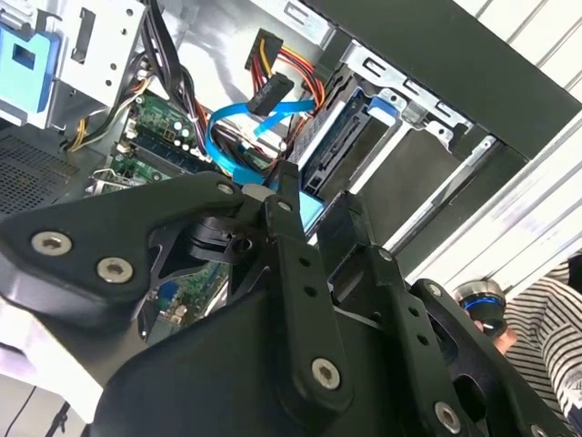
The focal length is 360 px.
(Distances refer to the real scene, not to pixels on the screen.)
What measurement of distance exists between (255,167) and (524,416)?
276 mm

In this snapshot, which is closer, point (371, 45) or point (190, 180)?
point (190, 180)

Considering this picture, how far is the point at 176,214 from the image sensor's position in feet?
0.293

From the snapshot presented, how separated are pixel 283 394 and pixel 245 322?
0.057ft

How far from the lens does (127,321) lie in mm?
67

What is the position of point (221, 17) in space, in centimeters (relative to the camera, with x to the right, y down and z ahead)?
(-6.2, -18.1, 32.5)

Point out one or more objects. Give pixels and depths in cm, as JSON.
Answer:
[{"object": "striped sleeve", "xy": [546, 319], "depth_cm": 72.7}, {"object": "disk", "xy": [334, 150], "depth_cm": 22.7}]

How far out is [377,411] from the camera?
0.068 meters

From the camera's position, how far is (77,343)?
0.203ft

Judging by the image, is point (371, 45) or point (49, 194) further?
point (49, 194)

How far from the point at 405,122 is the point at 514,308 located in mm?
697

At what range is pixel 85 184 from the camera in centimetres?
37.1

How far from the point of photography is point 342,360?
0.218 ft

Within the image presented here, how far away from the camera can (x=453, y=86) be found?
182mm

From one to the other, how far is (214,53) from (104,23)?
16.9 centimetres

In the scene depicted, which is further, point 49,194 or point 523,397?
point 49,194

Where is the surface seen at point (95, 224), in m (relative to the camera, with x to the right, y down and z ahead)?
(-0.040, 0.002, 0.073)

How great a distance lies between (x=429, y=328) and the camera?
3.51 inches
